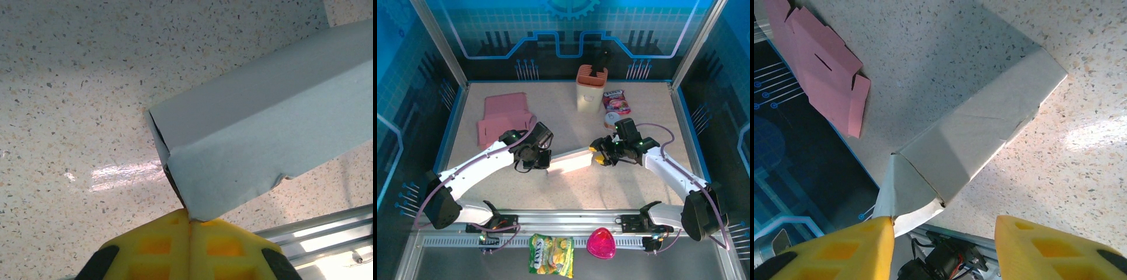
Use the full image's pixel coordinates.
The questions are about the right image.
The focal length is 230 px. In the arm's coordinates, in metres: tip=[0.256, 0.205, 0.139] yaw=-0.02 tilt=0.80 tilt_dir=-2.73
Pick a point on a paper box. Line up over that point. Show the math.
Paper box: pixel (975, 128)
Where the gripper would land: (1068, 96)
Offset right in the picture ≈ -0.019 m
Offset up in the picture ≈ 0.014 m, after correcting for the viewing angle (in raw pixels, the point is below the landing spot)
Picture right, in the arm's axes = (cos(yaw), sin(yaw)) = (cos(-0.02), sin(-0.02)) = (1.000, -0.020)
Picture up, in the arm's axes = (-sin(yaw), cos(yaw)) = (0.020, 1.000)
Move = offset right × picture right + offset up × picture up = -0.019 × (1.000, -0.020) + 0.014 × (0.020, 1.000) = (-0.019, 0.014) m
New position = tip + move = (0.256, 0.205) + (-0.019, 0.014) = (0.237, 0.219) m
Distance to move = √((-0.019)² + 0.014²) = 0.024 m
Lined up already (within 0.02 m)? 0.024 ≥ 0.02, so no
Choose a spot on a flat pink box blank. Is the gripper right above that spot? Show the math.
Flat pink box blank: pixel (818, 63)
Where the gripper would land: (1068, 96)
Offset right in the picture ≈ -0.378 m
Offset up in the picture ≈ -0.078 m, after correcting for the viewing angle (in raw pixels, the point is above the landing spot)
Picture right, in the arm's axes = (cos(yaw), sin(yaw)) = (cos(-0.02), sin(-0.02)) = (1.000, -0.020)
Picture up, in the arm's axes = (-sin(yaw), cos(yaw)) = (0.020, 1.000)
Move = offset right × picture right + offset up × picture up = -0.378 × (1.000, -0.020) + (-0.078) × (0.020, 1.000) = (-0.380, -0.070) m
New position = tip + move = (0.256, 0.205) + (-0.380, -0.070) = (-0.124, 0.135) m
Distance to move = √((-0.380)² + (-0.070)²) = 0.386 m
Lined up (within 0.02 m)? 0.386 ≥ 0.02, so no
